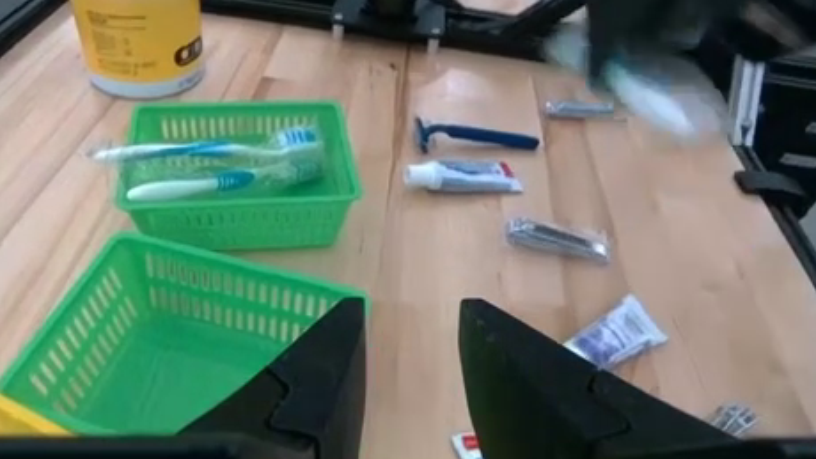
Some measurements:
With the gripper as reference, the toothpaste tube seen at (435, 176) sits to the right.
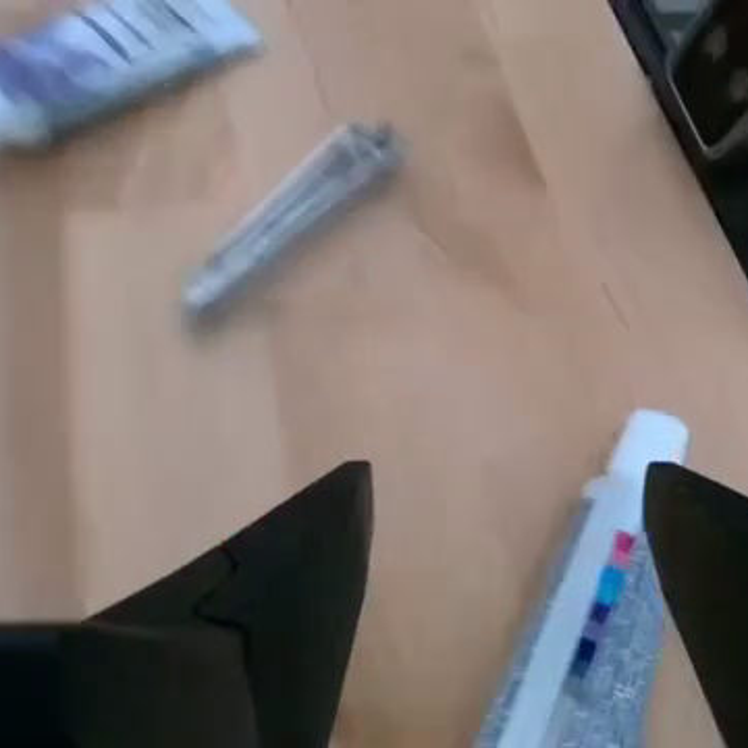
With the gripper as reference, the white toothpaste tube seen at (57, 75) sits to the left.
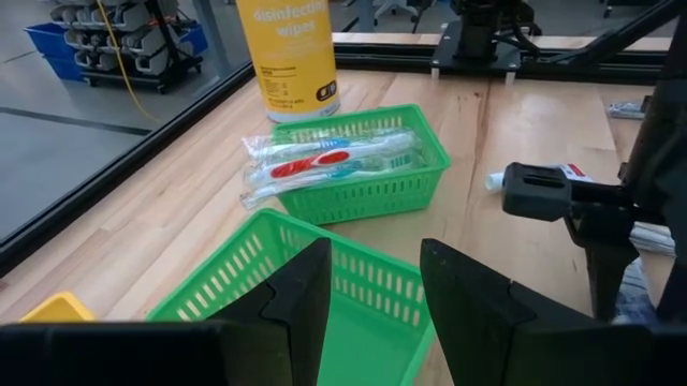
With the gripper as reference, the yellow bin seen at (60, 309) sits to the left.
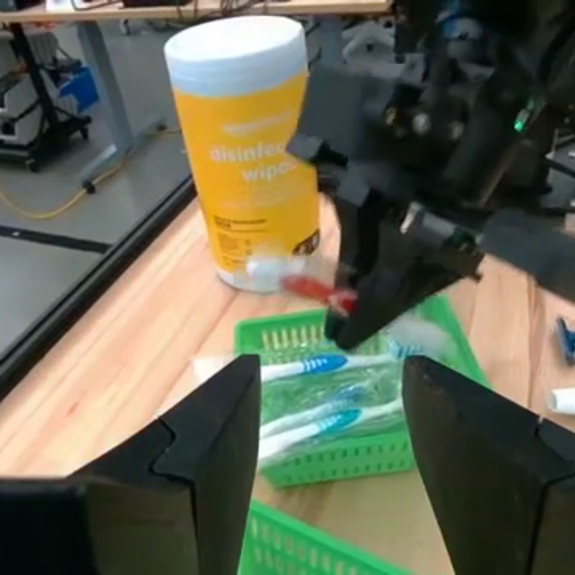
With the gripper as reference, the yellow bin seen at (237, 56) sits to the left.
